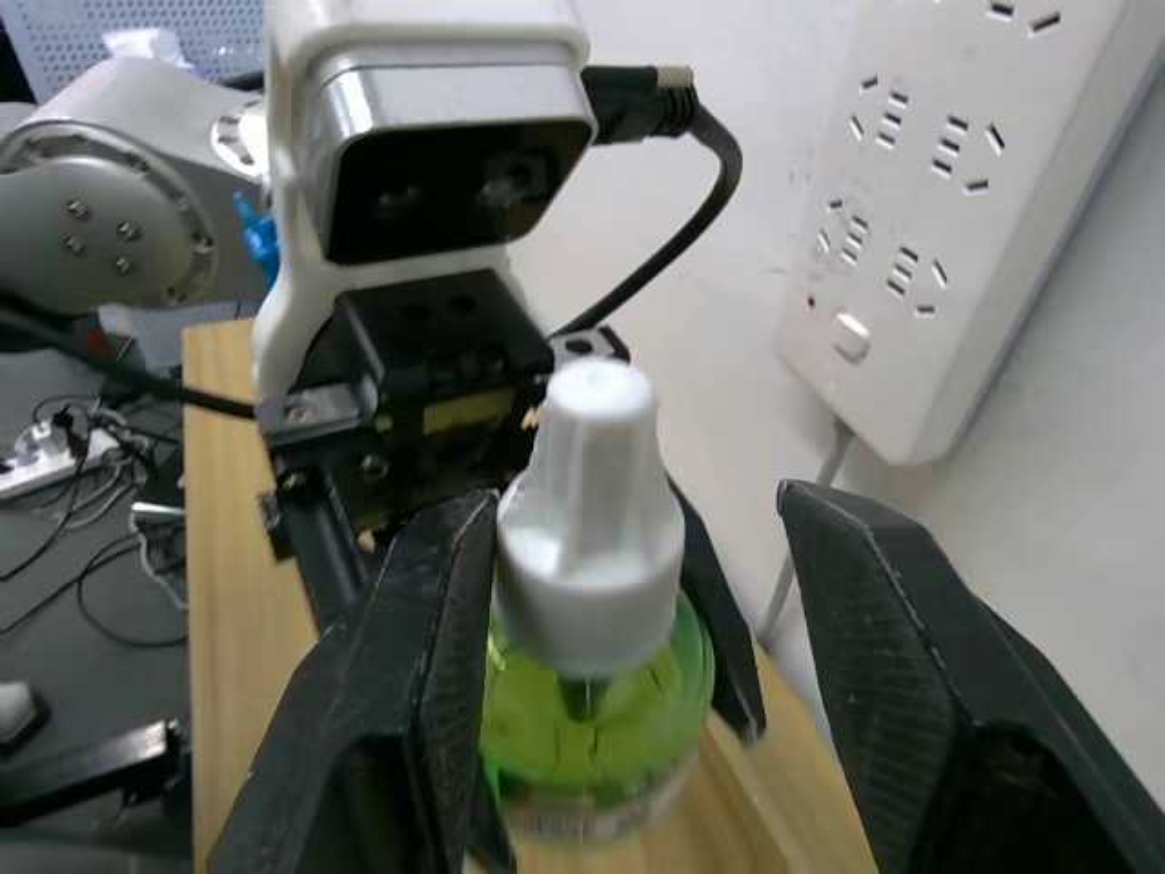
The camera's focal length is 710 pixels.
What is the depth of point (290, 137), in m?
0.117
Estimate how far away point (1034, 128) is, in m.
0.199
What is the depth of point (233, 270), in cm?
22.7
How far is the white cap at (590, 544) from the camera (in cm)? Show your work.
True size ~ 4.5 cm
Opposite edges: (590, 359), (590, 678)
Size in the image = 678 - 359 = 319 px
Depth = focal length * true size / size in the image = 710 * 4.5 / 319 = 10.0 cm
